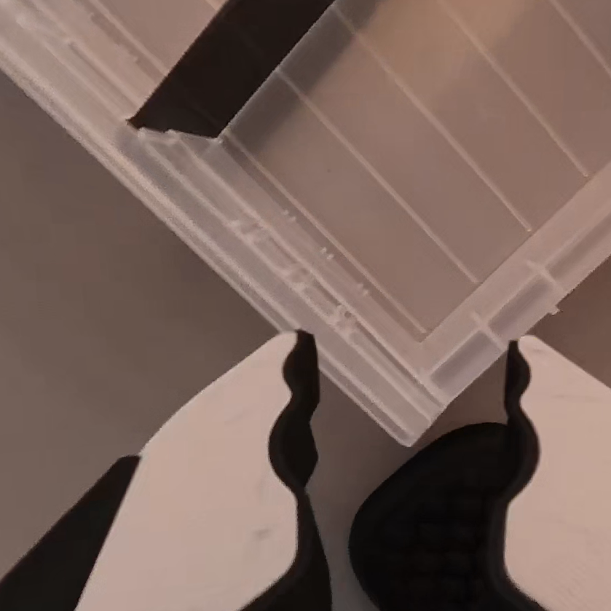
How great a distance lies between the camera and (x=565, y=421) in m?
0.090

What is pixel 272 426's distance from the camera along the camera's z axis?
0.323ft

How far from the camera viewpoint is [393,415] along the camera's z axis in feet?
0.633

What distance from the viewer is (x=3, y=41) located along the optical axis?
193 millimetres

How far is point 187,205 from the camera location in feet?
0.656

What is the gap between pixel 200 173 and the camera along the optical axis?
0.750ft

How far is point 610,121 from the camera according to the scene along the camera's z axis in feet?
0.837

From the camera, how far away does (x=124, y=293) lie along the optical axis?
304mm

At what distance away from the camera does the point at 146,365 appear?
308mm
